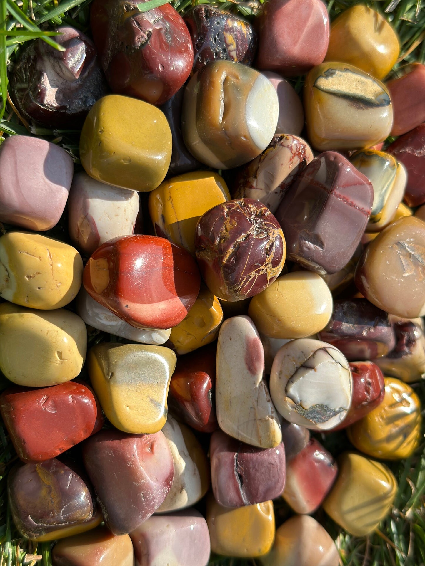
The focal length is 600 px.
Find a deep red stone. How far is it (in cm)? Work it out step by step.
Location: (143, 280)
Edges: (86, 265), (197, 294)
Apparent size = sqrt((197 - 86)**2 + (294 - 265)**2) = 115 px
True size ~ 3.0 cm
Distance = focal length * true size / apparent size = 600 * 3.0 / 115 = 15.7 cm
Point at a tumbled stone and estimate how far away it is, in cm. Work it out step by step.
Location: (243, 386)
Edges: (232, 317), (255, 445)
Apparent size = sqrt((255 - 232)**2 + (445 - 317)**2) = 130 px
True size ~ 3.8 cm
Distance = focal length * true size / apparent size = 600 * 3.8 / 130 = 17.5 cm
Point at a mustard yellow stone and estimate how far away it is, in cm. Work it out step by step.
Location: (126, 143)
Edges: (94, 105), (159, 184)
Apparent size = sqrt((159 - 94)**2 + (184 - 105)**2) = 102 px
True size ~ 2.7 cm
Distance = focal length * true size / apparent size = 600 * 2.7 / 102 = 15.9 cm
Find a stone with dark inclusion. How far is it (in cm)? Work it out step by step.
Location: (326, 213)
Edges: (311, 270), (340, 155)
Apparent size = sqrt((340 - 311)**2 + (270 - 155)**2) = 119 px
True size ~ 3.3 cm
Distance = focal length * true size / apparent size = 600 * 3.3 / 119 = 16.6 cm
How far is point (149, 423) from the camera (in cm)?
16.3
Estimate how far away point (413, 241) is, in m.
0.183
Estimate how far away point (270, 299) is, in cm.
17.2
